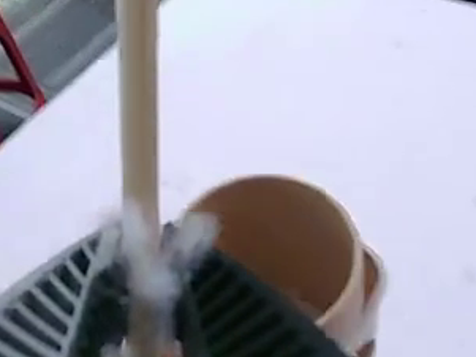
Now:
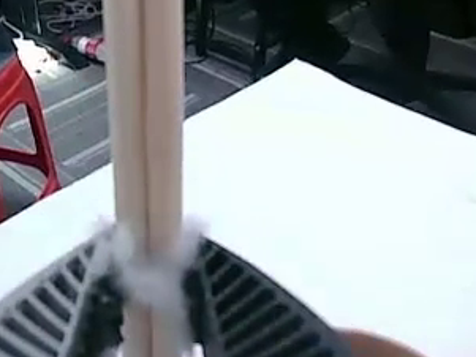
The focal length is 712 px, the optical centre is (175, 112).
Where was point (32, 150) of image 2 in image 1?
[13, 76]
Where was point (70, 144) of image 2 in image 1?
[51, 59]
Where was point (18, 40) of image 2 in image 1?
out of view
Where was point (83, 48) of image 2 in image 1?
out of view
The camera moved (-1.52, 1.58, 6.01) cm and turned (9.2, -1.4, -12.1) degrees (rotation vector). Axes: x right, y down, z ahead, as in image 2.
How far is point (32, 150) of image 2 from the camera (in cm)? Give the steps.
In image 1: (13, 76)
Lens distortion: small
Without the rotation = (13, 76) rotated by (-9.2, 1.4, 12.1) degrees = (30, 158)
Shift in y = 158 - 150 = 8 px, too small to triangulate
Depth by eye ~ 171.0 cm
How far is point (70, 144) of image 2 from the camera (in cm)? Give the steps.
In image 1: (51, 59)
Lens distortion: small
Without the rotation = (51, 59) rotated by (-9.2, 1.4, 12.1) degrees = (71, 150)
Shift in y = 150 - 144 = 6 px, too small to triangulate
Depth by eye ~ 194.5 cm
